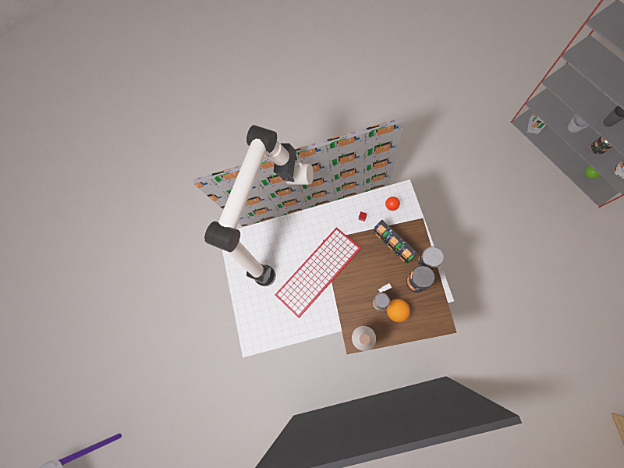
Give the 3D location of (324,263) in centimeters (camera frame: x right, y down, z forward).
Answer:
(5.0, 11.3, 139.5)

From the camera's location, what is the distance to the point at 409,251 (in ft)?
4.244

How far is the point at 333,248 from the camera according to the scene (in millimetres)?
1403

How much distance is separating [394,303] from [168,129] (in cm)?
199.3

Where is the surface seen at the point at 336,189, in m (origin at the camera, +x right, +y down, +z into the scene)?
(0.124, -0.222, 1.820)

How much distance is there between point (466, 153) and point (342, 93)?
87.7 centimetres

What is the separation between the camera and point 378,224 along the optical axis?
4.372 ft

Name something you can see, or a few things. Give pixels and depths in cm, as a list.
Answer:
- can [381, 301]: 121.7 cm
- jar [420, 279]: 120.9 cm
- ball [392, 203]: 137.9 cm
- mug [302, 174]: 129.8 cm

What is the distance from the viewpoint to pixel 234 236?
920mm

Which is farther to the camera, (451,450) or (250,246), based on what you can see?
(451,450)

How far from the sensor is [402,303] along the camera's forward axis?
4.163ft

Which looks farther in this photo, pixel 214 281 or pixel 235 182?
pixel 214 281

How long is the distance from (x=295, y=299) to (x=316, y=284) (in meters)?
0.097

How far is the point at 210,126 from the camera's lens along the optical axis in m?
2.438

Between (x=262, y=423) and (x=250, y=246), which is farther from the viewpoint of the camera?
(x=262, y=423)

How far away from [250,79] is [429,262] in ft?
6.202

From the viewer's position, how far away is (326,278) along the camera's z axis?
4.518ft

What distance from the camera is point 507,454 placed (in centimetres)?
176.5
